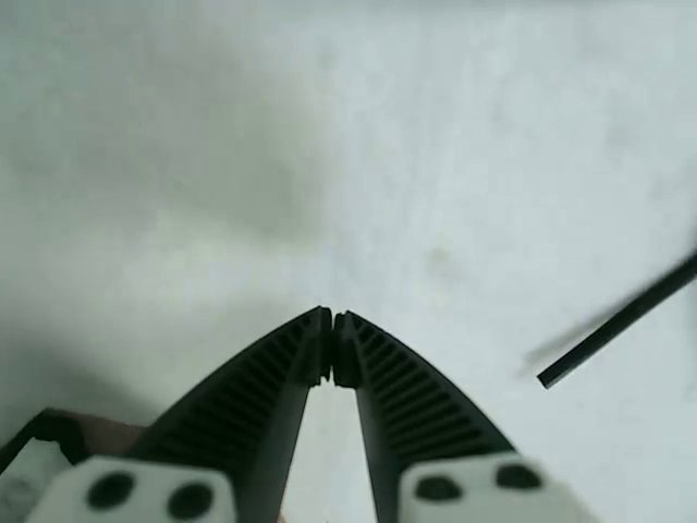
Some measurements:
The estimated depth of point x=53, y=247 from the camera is 0.148 m.
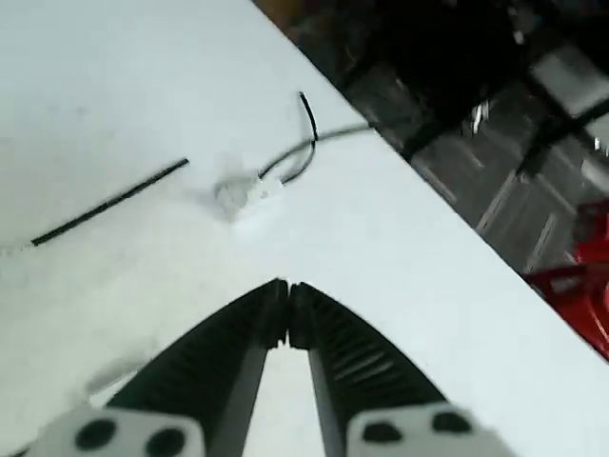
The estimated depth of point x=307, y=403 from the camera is 0.341 m.
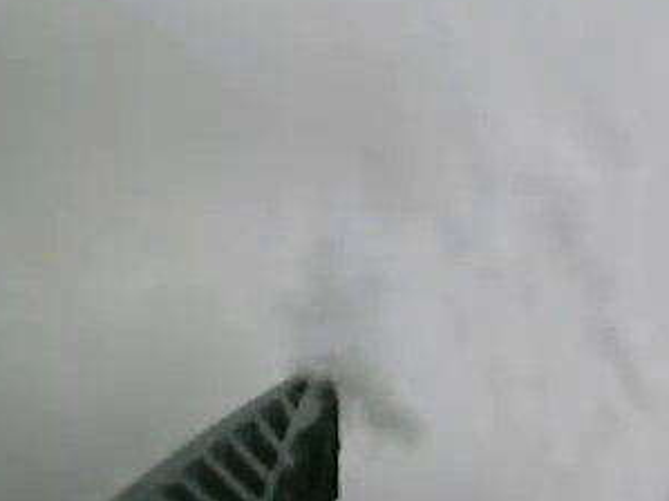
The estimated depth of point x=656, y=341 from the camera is 0.204 m.
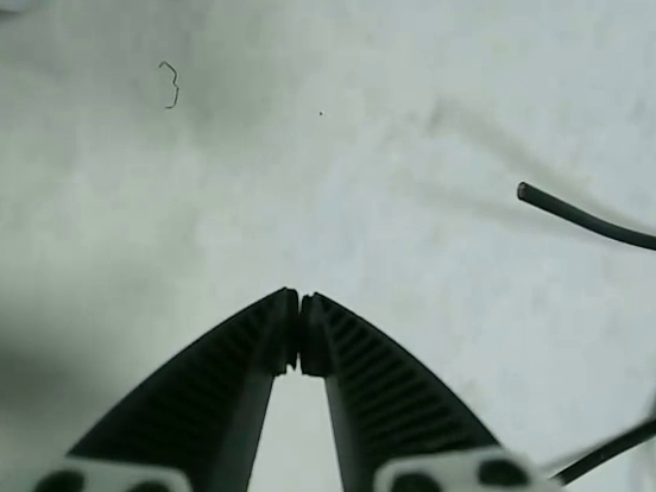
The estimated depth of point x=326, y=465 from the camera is 0.217 m.
